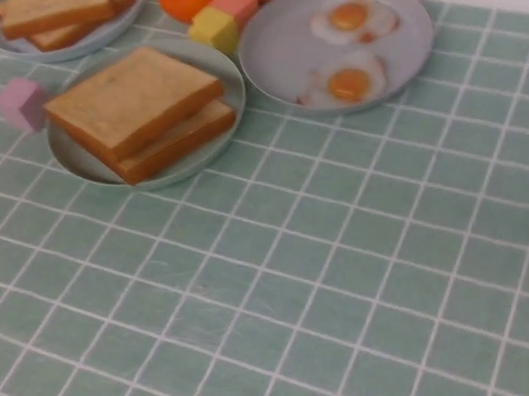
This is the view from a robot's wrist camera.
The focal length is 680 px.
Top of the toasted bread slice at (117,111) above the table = 6.8 cm
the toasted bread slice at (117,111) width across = 12.1 cm
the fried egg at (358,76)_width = 7.9 cm
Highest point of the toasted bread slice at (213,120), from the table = 3.8 cm
